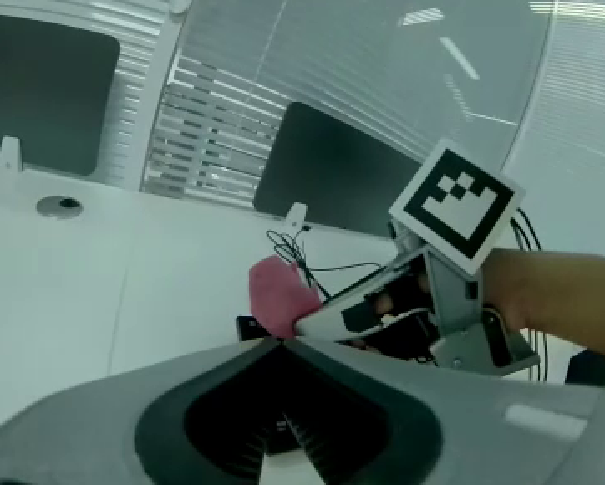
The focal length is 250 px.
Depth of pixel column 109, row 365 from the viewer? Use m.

0.159 m

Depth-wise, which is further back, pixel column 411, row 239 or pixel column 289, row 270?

Pixel column 289, row 270

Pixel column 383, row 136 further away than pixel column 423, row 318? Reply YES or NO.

YES

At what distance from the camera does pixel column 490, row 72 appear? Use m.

0.654 m

